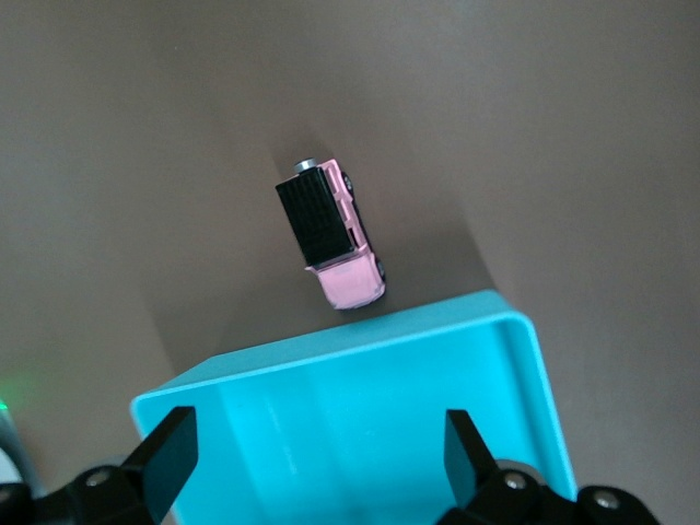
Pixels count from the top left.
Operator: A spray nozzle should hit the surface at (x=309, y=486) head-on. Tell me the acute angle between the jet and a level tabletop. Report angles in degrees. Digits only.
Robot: 89
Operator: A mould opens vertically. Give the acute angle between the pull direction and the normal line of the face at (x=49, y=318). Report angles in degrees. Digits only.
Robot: 0
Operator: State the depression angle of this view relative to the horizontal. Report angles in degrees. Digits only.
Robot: 73
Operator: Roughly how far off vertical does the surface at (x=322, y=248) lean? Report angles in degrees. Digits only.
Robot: 85
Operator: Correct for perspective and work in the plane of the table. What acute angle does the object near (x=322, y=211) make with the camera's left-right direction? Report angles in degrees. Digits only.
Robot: 68
